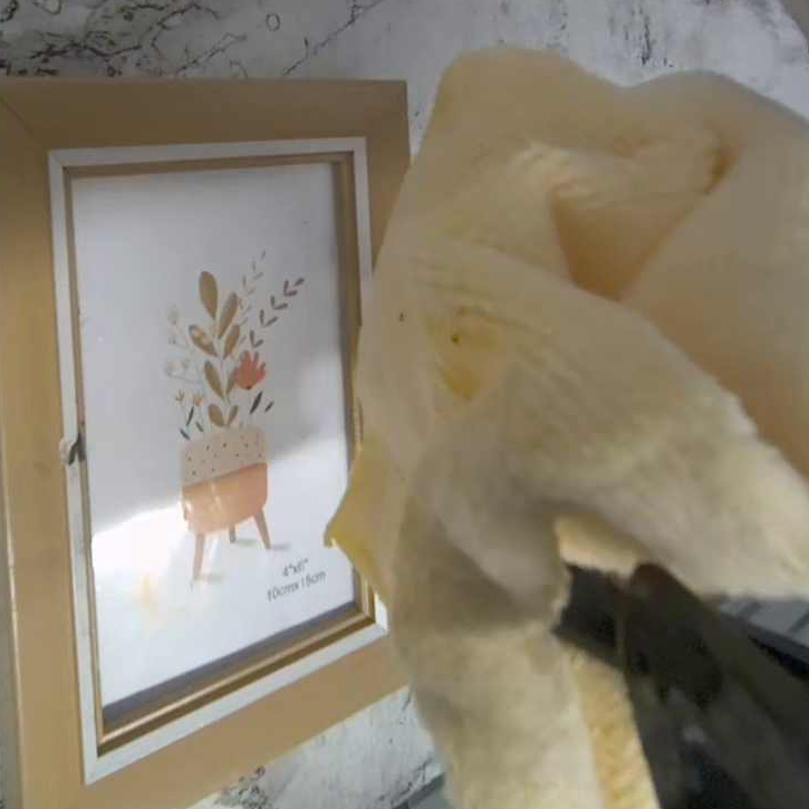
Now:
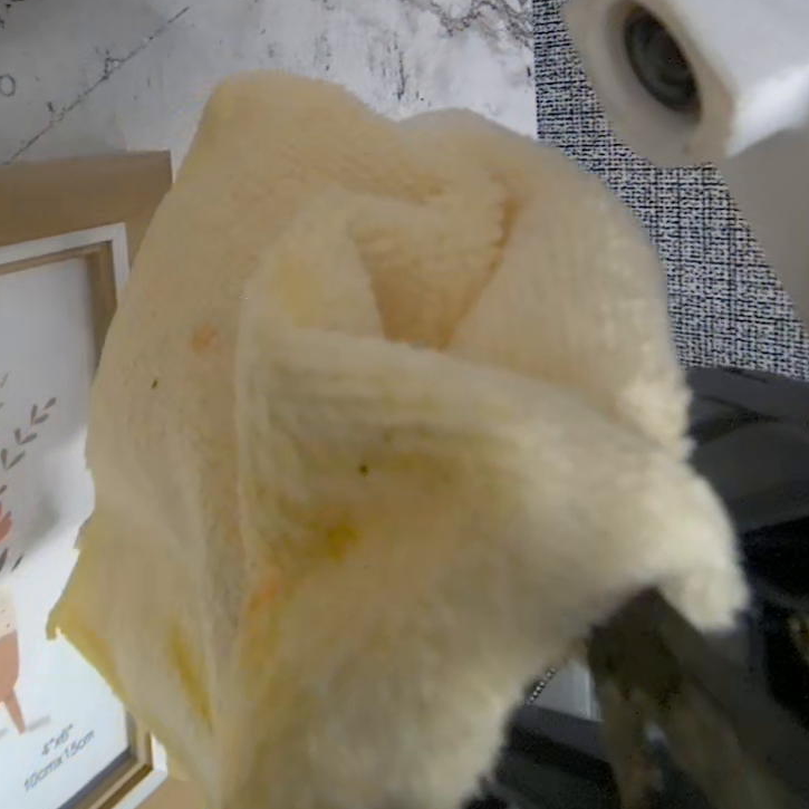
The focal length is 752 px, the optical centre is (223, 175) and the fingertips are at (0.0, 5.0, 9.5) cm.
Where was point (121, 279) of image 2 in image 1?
[361, 194]
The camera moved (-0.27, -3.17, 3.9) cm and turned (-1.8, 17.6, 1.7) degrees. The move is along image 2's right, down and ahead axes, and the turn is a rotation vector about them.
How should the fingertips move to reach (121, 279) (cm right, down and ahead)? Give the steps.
In image 1: (361, 194)
Lens distortion: small
Without the rotation = (361, 194) rotated by (1.8, -17.6, -1.7) degrees = (128, 169)
Parallax in y = 169 - 279 = -110 px
Pixels from centre = 169 - 175 = -6 px
Depth = (focal length * move down - pixels from centre * move ahead) / parallax = (752 * (-3.17) - (-6) * 3.9) / (-110) = (-2383.84 - (-23.4)) / (-110) = -2360.44 / (-110) = 21.5 cm
Right of the camera ~ -2.9 cm
Down from the camera ~ 2.8 cm
From the fingertips = (right, down, depth) - fingertips = (-2.9, 2.8, 21.5) - (0.0, 5.0, 9.5) = (-2.9, -2.2, 12.0) cm
Between the fingers? no
